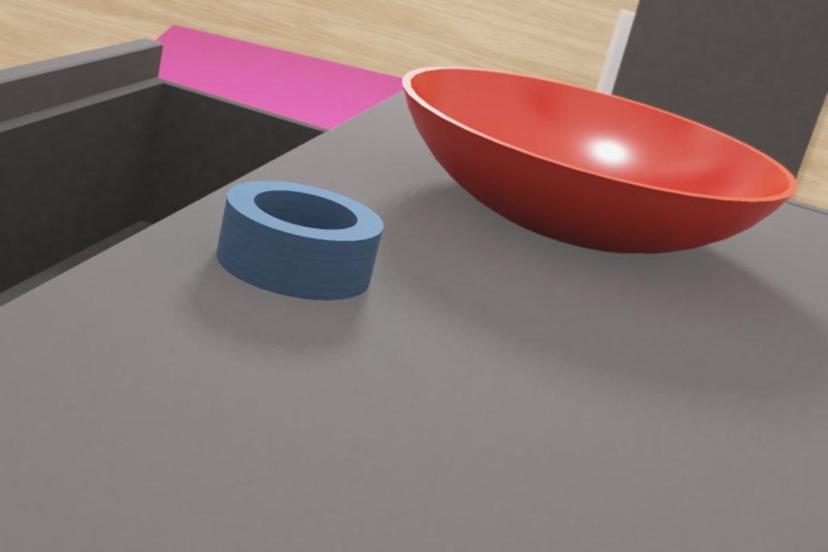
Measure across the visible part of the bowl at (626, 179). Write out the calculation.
Physical span: about 13.5 cm
Edges: (413, 121), (765, 217)
Span in the image = sqrt((765 - 413)^2 + (217 - 121)^2) = 365 px
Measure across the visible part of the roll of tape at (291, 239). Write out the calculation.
Physical span: about 4.6 cm
Edges: (222, 223), (375, 258)
Span in the image = sqrt((375 - 222)^2 + (258 - 223)^2) = 157 px
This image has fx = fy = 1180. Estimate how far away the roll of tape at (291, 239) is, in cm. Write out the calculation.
Distance from the camera = focal length * physical span / span in the image = 1180 * 4.6 / 157 = 34.6 cm
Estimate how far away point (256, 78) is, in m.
1.65
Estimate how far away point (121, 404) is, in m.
0.26
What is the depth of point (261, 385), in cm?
28.7
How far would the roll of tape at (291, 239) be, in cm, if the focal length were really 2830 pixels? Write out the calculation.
Distance from the camera = focal length * physical span / span in the image = 2830 * 4.6 / 157 = 82.9 cm
